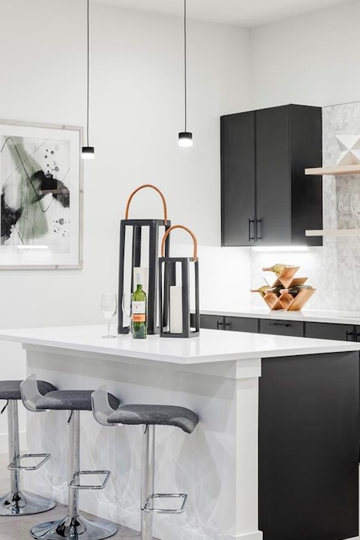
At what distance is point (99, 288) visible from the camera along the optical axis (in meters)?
6.48

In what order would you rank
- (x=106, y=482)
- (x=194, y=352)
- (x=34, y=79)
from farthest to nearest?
(x=34, y=79) → (x=106, y=482) → (x=194, y=352)

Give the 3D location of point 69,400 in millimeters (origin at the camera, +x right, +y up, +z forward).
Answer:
(-497, -588, 4077)

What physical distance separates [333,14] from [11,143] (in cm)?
251

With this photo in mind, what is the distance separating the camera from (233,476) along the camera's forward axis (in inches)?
147

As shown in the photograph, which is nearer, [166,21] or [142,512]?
[142,512]

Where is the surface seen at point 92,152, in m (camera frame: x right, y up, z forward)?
(-0.55, 0.74, 5.58)

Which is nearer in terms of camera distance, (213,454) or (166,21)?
(213,454)

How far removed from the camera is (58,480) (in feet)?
15.6

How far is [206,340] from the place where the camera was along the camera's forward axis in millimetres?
4248

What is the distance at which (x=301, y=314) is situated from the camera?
603 cm

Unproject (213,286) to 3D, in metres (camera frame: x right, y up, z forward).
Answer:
(0.27, -0.13, 7.08)

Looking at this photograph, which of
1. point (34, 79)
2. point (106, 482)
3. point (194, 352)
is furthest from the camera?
point (34, 79)

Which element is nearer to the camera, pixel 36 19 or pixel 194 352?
pixel 194 352

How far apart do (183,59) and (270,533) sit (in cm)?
415

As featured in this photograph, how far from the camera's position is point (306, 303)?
258 inches

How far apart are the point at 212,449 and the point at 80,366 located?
1.08m

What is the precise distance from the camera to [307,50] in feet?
22.0

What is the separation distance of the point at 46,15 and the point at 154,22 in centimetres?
91

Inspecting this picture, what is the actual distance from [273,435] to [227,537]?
1.52 ft

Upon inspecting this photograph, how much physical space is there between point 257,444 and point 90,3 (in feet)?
12.6

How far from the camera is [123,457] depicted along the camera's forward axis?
4.39 meters

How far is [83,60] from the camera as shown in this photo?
639cm
